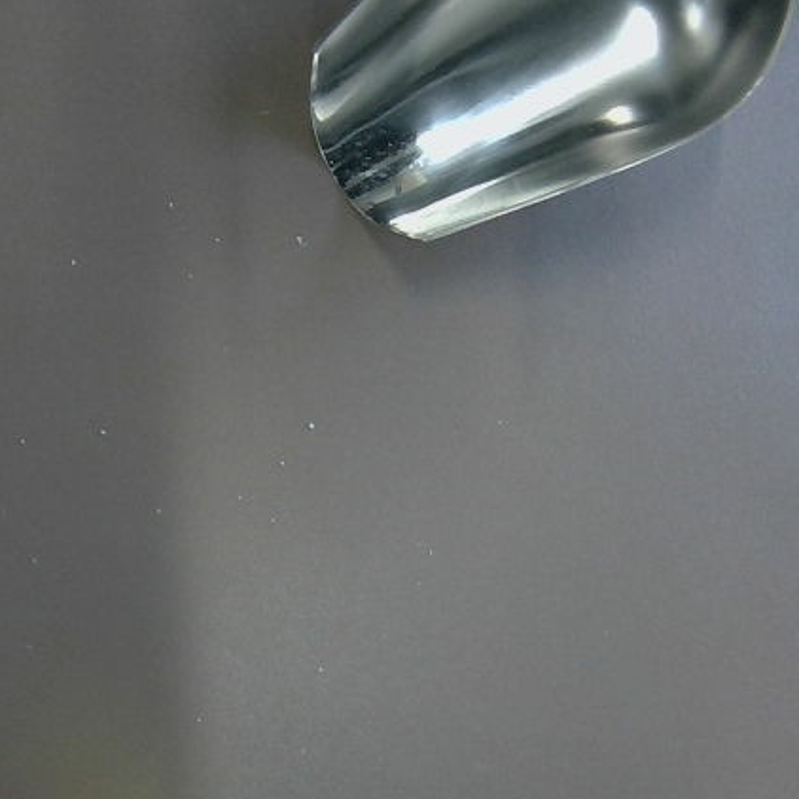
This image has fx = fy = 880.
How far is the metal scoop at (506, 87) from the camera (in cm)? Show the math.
Physical span ≈ 13.4 cm
Edges: (311, 87), (752, 87)
Span in pixels = 752 - 311 = 441 px
Distance from the camera = focal length * physical span / span in pixels = 880 * 13.4 / 441 = 26.7 cm
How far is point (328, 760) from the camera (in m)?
0.316
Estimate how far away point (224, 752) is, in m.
0.313
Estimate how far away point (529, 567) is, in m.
0.313
